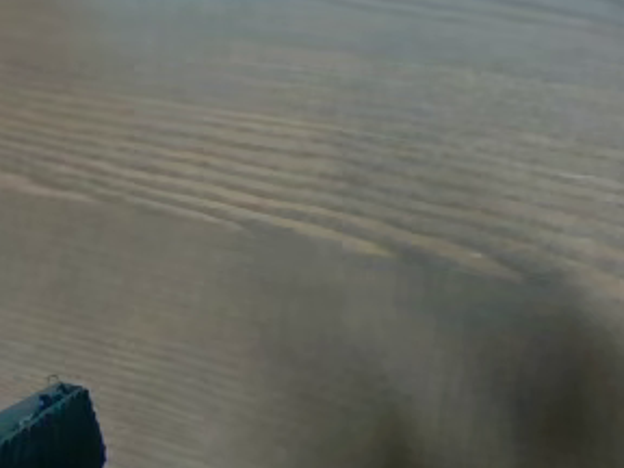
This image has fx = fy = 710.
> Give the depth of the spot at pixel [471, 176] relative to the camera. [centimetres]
35.5 cm
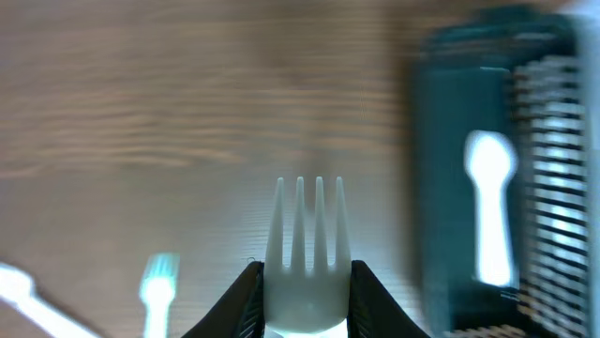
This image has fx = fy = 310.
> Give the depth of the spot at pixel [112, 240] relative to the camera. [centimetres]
31.7 cm
